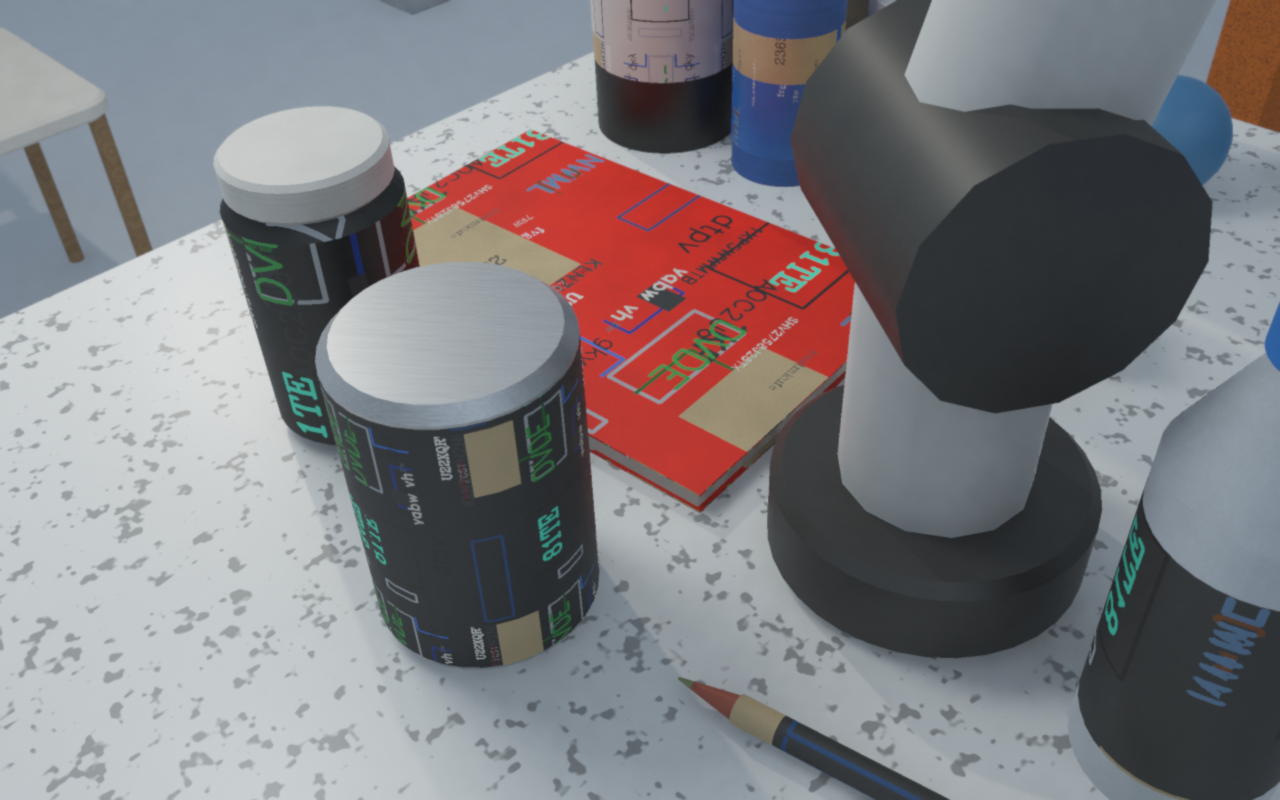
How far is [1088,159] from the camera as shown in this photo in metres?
0.273

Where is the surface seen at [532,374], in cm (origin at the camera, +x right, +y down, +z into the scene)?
(-2.9, -0.7, 31.9)

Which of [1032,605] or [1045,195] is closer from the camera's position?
[1045,195]

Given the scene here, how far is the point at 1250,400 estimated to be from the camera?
0.870ft

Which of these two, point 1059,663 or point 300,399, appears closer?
point 1059,663

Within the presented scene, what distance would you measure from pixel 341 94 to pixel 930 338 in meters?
2.728

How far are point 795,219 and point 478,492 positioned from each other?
29.8 cm

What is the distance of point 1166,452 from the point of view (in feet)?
0.936

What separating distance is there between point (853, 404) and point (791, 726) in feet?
0.320

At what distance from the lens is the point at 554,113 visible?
0.668 metres

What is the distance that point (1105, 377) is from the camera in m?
0.319

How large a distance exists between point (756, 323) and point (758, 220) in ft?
0.262

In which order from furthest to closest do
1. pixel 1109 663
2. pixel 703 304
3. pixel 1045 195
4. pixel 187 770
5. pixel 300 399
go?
1. pixel 703 304
2. pixel 300 399
3. pixel 187 770
4. pixel 1109 663
5. pixel 1045 195

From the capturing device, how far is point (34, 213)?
8.041 feet

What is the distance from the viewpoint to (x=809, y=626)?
39.0 cm

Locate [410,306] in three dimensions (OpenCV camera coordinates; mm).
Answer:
(-66, -27, 344)

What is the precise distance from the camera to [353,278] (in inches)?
16.18

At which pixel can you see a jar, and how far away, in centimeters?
[310,236], 39.8 centimeters
